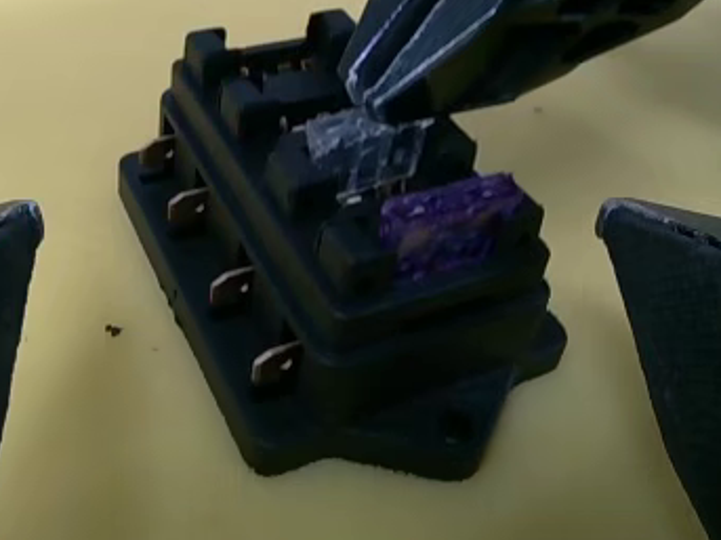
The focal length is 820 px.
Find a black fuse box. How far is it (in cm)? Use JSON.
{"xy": [333, 354], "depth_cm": 10.6}
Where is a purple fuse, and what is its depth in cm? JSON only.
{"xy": [444, 227], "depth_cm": 10.5}
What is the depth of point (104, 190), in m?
0.163
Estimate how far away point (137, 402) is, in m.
0.121
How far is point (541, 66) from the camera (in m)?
0.103
